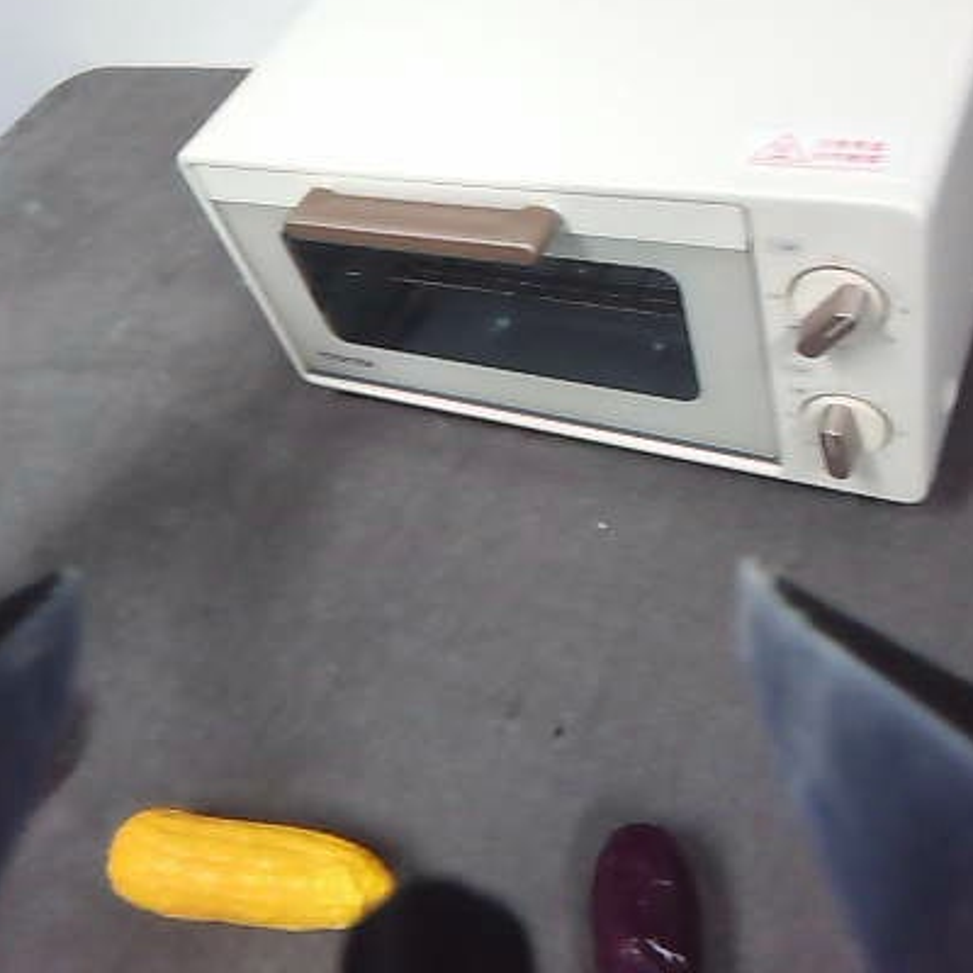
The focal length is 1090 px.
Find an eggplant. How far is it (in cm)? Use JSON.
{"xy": [648, 901], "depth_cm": 41.5}
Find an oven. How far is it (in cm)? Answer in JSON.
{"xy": [623, 195], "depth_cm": 44.2}
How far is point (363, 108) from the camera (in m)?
0.537
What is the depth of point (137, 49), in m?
1.094
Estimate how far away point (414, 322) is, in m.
0.591
